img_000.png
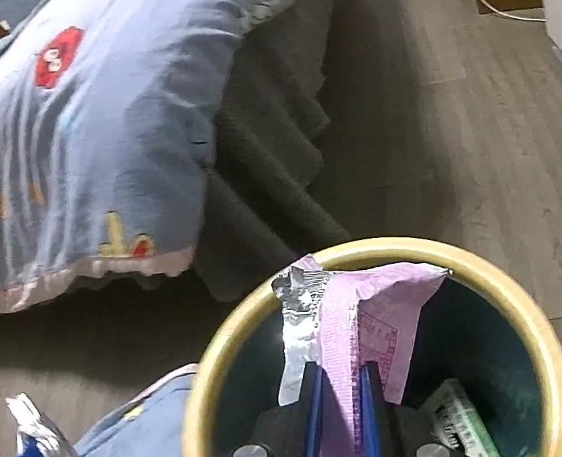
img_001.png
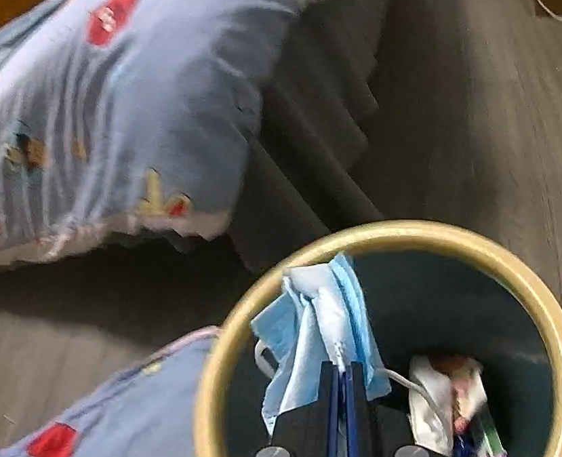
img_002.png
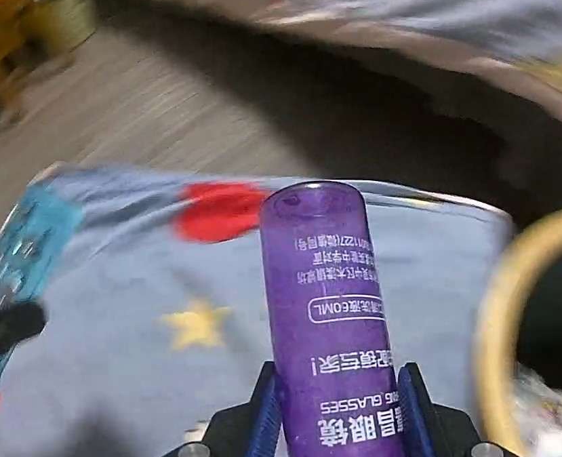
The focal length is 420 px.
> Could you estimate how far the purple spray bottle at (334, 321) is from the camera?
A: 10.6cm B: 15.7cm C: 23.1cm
A: 10.6cm
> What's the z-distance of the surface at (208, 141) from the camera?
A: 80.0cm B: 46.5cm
A: 80.0cm
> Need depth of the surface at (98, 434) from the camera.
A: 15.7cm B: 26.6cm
B: 26.6cm
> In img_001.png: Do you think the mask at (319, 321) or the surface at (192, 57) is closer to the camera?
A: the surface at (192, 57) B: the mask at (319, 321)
B: the mask at (319, 321)
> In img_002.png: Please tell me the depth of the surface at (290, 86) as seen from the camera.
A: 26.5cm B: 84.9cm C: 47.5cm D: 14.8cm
B: 84.9cm
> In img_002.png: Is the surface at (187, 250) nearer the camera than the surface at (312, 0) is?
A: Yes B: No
A: Yes
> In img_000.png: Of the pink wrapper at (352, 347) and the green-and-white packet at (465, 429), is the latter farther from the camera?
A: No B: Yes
B: Yes
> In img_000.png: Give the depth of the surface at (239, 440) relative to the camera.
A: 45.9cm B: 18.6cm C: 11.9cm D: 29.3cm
D: 29.3cm
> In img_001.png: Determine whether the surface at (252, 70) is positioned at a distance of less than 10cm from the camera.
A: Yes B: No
B: No
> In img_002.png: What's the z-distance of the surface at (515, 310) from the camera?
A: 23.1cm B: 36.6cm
A: 23.1cm
